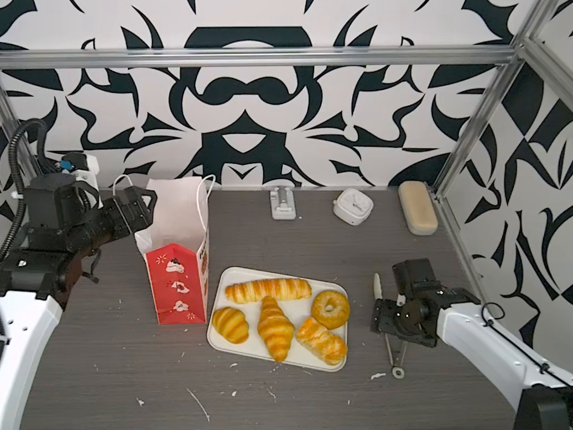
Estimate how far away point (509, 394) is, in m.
0.492
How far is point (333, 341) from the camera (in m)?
0.888
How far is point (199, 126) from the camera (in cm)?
111.9
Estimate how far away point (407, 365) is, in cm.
88.7
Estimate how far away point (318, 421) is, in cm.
83.0
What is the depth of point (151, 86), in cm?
102.2
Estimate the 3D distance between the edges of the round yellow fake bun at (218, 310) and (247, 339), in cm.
9.0
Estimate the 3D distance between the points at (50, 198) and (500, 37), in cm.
101.4
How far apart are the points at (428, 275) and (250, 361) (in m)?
0.405
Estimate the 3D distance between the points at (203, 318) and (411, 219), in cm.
62.2
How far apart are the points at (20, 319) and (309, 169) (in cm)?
94.6
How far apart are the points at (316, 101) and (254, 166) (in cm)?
25.3
